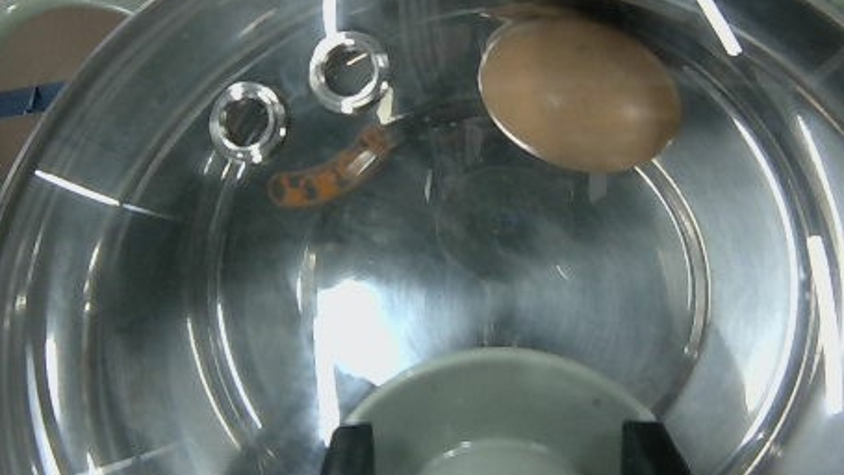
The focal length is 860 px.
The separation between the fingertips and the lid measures 13 cm.
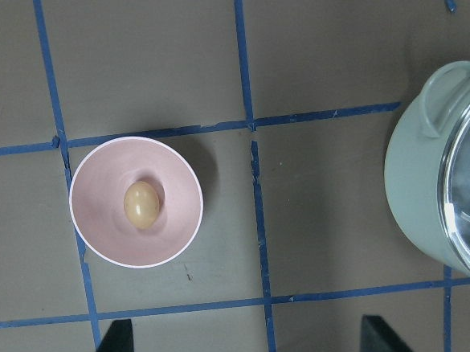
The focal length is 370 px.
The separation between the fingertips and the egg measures 30 cm.
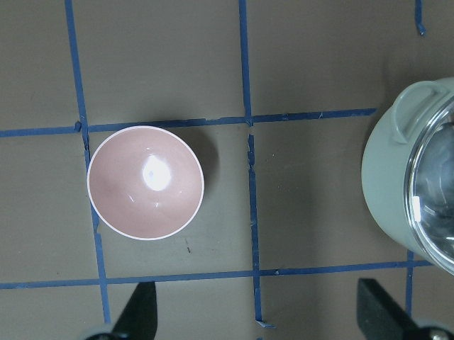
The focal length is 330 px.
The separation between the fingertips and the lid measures 39 cm.
